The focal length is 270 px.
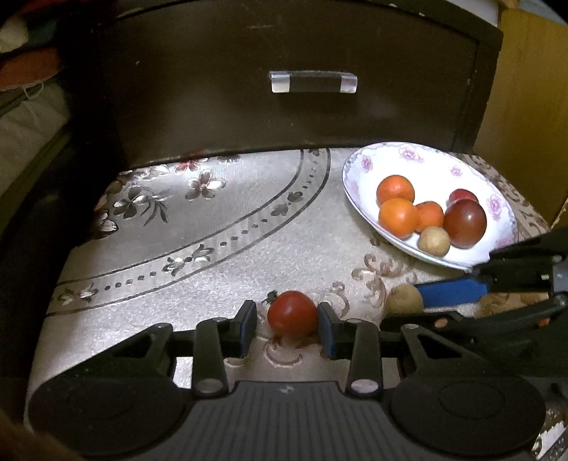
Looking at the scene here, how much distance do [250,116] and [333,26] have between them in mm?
135

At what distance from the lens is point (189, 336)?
3.60 inches

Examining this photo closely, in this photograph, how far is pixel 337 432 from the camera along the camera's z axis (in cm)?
4.3

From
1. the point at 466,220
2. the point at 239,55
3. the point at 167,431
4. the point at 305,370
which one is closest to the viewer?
the point at 167,431

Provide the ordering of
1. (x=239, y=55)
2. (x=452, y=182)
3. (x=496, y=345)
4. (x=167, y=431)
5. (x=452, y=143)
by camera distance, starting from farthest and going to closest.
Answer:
(x=452, y=143) > (x=452, y=182) > (x=239, y=55) > (x=496, y=345) > (x=167, y=431)

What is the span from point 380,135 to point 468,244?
0.180 meters

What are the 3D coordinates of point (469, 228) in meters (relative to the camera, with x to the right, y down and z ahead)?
(0.148, -0.014, 0.175)

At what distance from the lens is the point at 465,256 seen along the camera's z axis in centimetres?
18.6

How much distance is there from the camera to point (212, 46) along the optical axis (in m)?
0.194

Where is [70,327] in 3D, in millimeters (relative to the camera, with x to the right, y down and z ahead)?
(-162, 61, 142)

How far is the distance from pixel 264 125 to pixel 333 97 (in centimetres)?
8.3

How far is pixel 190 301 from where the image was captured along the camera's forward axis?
0.170 metres

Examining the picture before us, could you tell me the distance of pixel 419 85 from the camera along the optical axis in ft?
0.801

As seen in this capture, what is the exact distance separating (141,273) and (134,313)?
0.036 meters

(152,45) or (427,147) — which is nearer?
(152,45)

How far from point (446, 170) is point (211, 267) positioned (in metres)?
0.267

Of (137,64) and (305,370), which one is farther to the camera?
(137,64)

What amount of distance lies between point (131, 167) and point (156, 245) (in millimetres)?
141

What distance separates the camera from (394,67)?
0.228 m

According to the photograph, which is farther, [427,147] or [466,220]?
[427,147]

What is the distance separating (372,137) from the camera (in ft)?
0.972

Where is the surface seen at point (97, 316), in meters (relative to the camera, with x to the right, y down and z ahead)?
(-0.138, 0.052, 0.153)

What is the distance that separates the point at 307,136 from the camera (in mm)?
287
